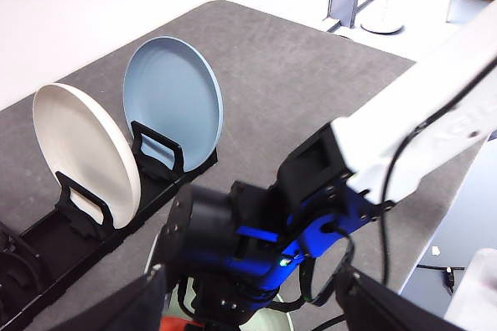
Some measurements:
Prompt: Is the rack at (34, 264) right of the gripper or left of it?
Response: left

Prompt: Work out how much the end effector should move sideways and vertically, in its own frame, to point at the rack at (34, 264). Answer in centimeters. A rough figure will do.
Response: 27 cm to the left, 17 cm down

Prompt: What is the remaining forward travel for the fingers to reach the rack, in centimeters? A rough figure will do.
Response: 31 cm

